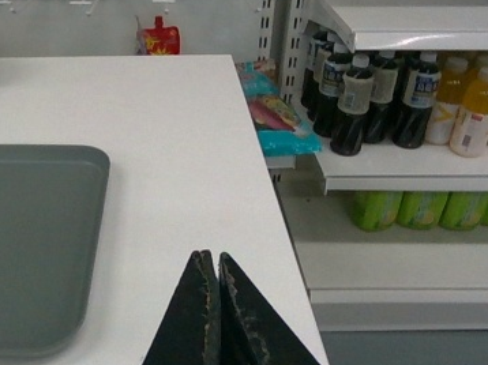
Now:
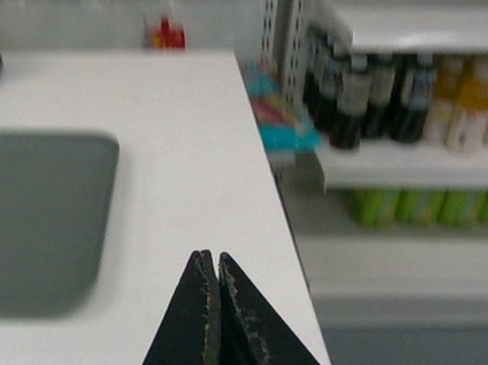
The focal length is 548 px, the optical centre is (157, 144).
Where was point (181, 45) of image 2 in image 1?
[176, 46]
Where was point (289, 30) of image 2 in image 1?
[287, 28]
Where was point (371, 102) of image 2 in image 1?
[373, 102]
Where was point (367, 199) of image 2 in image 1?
[368, 202]
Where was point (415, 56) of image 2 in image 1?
[418, 55]
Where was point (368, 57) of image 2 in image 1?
[370, 56]
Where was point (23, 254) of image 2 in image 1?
[6, 286]
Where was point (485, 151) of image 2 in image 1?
out of view
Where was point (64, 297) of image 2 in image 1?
[50, 338]
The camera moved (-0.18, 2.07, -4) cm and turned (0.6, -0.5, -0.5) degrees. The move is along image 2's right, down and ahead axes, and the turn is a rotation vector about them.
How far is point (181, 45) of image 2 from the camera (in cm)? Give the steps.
Same point in image 1: (176, 46)
Lens distortion: small
Corrected for the turn = (176, 46) rotated by (-0.6, 0.5, 0.5) degrees = (182, 52)
Shift in y = 52 - 45 = 7 px, too small to triangulate
Depth ≈ 124.9 cm
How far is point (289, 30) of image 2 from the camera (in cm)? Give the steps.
Same point in image 1: (287, 28)
Lens distortion: small
Corrected for the turn = (287, 28) rotated by (-0.6, 0.5, 0.5) degrees = (293, 35)
Shift in y = 35 - 30 = 5 px, too small to triangulate
Depth ≈ 130.1 cm
